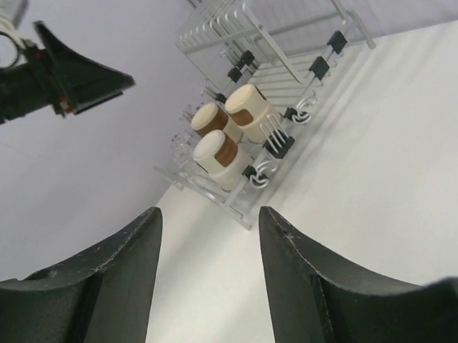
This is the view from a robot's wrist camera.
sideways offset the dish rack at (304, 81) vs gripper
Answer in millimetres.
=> right: 150
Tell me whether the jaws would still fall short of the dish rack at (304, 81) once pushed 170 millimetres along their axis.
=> Yep
